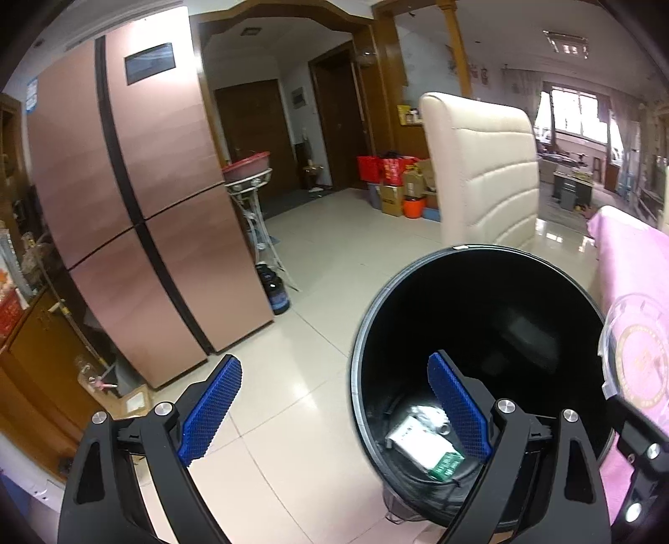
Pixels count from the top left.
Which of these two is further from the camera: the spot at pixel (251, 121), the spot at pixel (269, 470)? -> the spot at pixel (251, 121)
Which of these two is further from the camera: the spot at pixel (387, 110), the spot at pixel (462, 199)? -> the spot at pixel (387, 110)
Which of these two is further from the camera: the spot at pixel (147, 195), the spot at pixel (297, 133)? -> the spot at pixel (297, 133)
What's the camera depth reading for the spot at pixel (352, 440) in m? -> approximately 0.817 m
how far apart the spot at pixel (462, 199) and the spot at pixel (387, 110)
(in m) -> approximately 2.404 m
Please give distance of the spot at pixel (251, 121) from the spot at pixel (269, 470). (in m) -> approximately 4.047 m
